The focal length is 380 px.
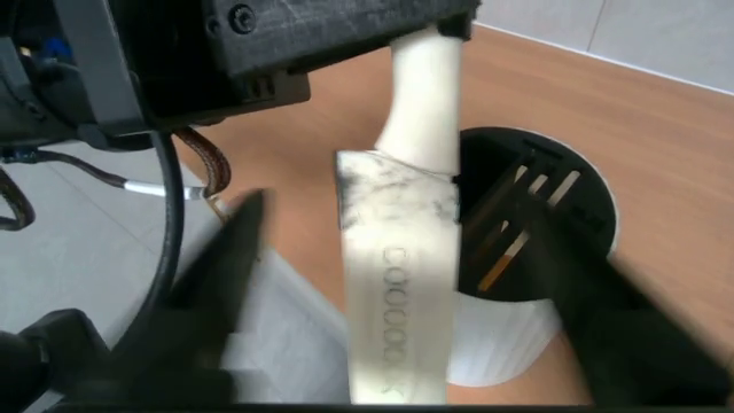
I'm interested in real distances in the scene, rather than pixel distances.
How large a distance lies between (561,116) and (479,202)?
436mm

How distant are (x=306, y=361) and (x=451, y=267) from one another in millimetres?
1258

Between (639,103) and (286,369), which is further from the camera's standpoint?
(286,369)

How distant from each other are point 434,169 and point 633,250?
453 millimetres

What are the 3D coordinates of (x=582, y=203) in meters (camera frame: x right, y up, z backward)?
(0.149, 0.002, -0.254)

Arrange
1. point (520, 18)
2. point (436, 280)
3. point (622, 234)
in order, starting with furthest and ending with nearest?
point (520, 18)
point (622, 234)
point (436, 280)

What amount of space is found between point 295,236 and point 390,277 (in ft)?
1.422

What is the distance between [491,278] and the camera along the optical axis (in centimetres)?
23.2

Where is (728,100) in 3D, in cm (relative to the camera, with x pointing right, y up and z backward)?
(54.9, 16.0, -55.9)

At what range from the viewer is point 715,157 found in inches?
20.10

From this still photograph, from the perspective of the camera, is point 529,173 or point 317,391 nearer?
point 529,173

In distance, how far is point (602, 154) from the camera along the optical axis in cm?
54.8

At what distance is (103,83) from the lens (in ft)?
0.326

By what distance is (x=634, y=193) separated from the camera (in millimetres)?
498

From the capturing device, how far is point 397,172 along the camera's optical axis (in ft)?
0.384

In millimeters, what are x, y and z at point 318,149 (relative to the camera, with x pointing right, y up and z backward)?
(-81, 97, -647)

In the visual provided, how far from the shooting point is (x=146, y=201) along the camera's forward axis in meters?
1.032

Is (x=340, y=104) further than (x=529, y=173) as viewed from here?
Yes

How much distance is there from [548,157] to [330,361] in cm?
112.2

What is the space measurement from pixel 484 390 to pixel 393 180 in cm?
33.7

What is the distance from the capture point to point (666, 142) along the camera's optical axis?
1.755 ft

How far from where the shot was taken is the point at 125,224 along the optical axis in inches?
39.76

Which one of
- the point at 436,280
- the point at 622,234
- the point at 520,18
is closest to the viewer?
the point at 436,280
